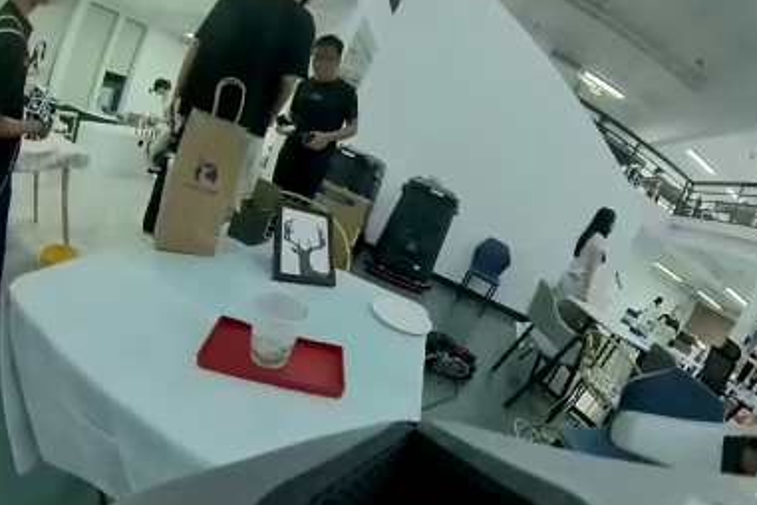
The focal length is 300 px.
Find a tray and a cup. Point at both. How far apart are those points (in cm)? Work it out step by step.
Tray: at (314, 366), depth ≈ 41.6 cm
Cup: at (271, 319), depth ≈ 34.3 cm
Offset in the image plane ≈ 8.6 cm
Depth offset = 41.6 - 34.3 = 7.3 cm
Straight-line distance = √(offset in the image plane² + depth offset²) = √(8.6² + 7.3²) = 11.3 cm
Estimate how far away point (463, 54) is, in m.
2.878
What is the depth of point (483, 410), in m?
1.610
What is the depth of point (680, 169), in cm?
384.3
